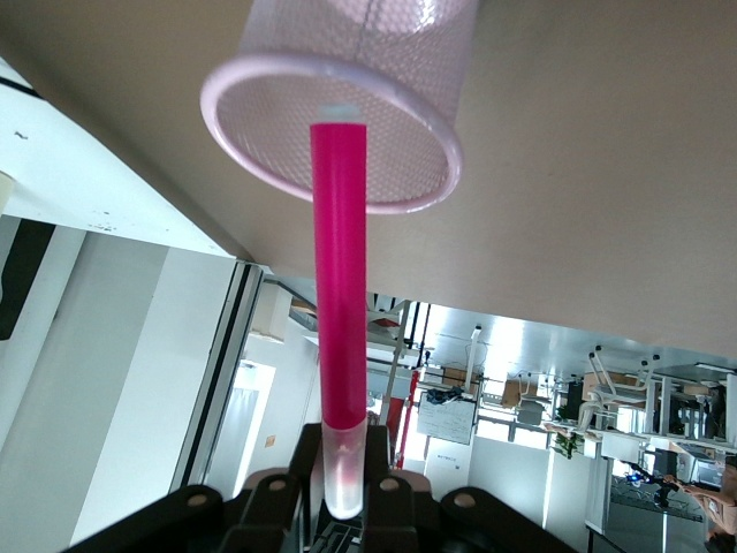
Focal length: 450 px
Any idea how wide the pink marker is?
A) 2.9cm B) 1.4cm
B
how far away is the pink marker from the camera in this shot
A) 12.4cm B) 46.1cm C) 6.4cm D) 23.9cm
A
